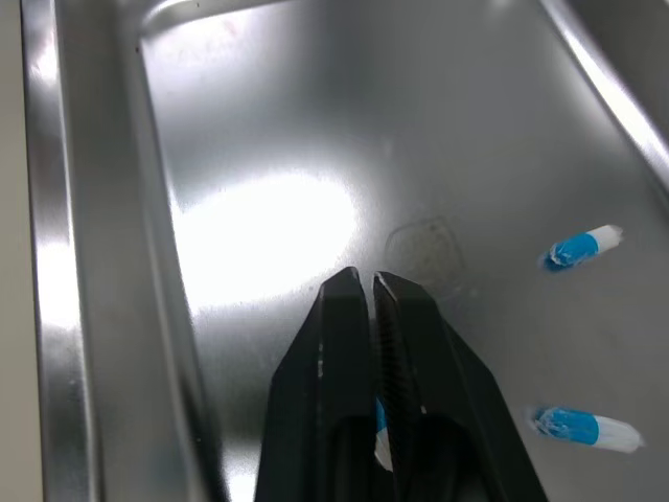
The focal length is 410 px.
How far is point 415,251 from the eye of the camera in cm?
12.0

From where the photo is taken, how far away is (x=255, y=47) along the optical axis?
14.6cm

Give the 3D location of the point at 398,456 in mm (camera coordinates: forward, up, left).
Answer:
(68, -34, -11)

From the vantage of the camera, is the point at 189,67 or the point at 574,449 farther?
the point at 189,67

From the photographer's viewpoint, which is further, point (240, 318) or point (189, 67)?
point (189, 67)

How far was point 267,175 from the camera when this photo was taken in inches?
5.04

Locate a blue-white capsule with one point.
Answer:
[382,424]

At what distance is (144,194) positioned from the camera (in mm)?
120

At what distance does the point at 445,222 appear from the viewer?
0.125m

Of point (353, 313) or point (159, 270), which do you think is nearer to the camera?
point (353, 313)

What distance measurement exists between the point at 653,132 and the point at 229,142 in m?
0.149

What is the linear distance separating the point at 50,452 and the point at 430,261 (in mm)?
100

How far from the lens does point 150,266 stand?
111 millimetres

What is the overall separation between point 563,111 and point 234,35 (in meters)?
0.124

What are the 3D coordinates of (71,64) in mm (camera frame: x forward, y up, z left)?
(123, 58, 81)

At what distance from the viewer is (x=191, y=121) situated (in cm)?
13.3

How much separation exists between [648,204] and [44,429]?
181mm

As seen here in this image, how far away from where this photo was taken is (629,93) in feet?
0.491
